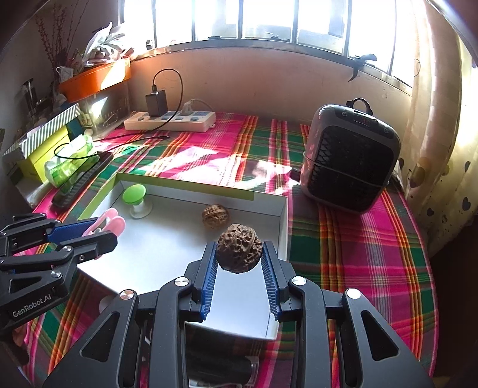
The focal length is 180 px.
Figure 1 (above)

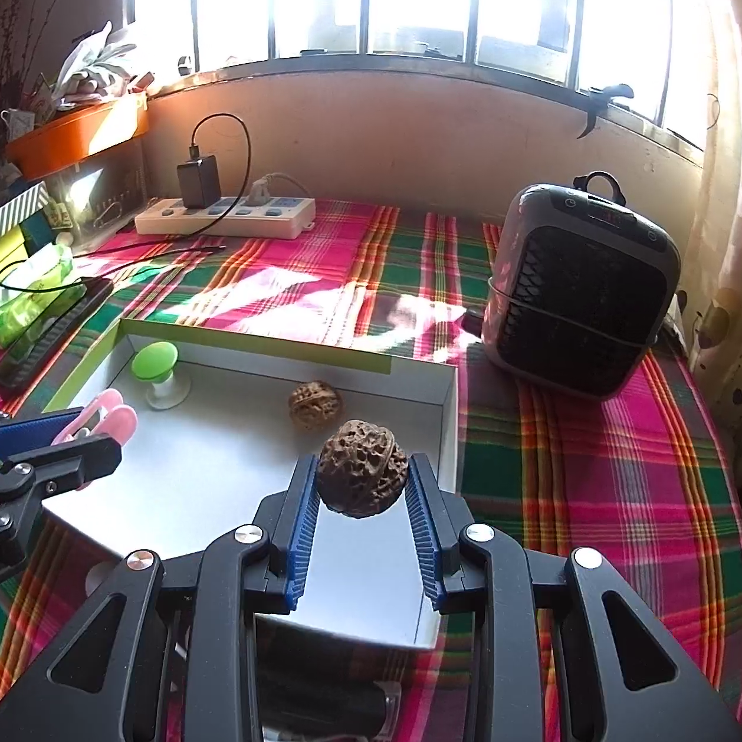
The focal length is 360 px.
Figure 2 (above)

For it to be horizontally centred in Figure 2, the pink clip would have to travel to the right.
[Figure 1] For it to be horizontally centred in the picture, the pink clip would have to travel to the right.
